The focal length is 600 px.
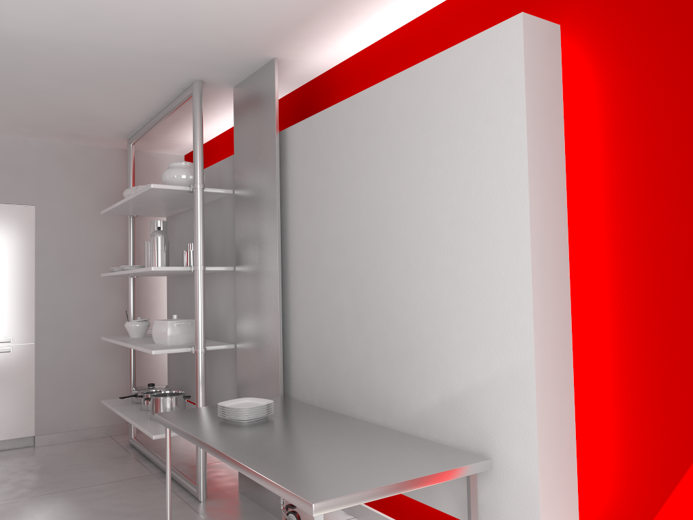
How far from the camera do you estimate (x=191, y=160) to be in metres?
5.68

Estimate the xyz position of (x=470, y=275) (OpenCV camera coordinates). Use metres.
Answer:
(0.46, 0.06, 2.23)

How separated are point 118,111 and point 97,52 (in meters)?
1.13

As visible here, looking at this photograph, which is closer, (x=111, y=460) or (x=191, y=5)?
(x=191, y=5)

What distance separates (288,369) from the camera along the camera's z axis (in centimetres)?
341

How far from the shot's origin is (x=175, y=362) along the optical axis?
510 centimetres

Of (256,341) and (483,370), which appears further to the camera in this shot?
(256,341)

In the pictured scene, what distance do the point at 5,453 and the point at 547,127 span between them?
4847 millimetres

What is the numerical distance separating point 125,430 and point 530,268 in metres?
4.57

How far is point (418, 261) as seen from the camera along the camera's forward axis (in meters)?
2.47

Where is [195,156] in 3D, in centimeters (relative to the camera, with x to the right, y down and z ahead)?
(-94, -64, 373)

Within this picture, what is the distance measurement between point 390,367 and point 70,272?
147 inches

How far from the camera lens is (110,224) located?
546 centimetres

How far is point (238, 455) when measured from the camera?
2178 mm

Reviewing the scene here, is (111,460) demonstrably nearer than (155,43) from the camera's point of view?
No

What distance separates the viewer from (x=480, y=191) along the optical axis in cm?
219

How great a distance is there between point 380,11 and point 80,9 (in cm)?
140

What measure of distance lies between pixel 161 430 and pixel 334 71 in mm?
2451

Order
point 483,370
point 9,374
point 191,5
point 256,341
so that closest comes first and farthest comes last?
point 483,370 < point 191,5 < point 256,341 < point 9,374

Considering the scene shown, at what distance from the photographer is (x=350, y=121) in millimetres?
2895

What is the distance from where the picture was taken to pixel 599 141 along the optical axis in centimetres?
212

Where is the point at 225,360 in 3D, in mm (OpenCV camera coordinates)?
(-841, 700, 4179)

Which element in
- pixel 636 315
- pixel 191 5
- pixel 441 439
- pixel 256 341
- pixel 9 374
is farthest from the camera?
pixel 9 374
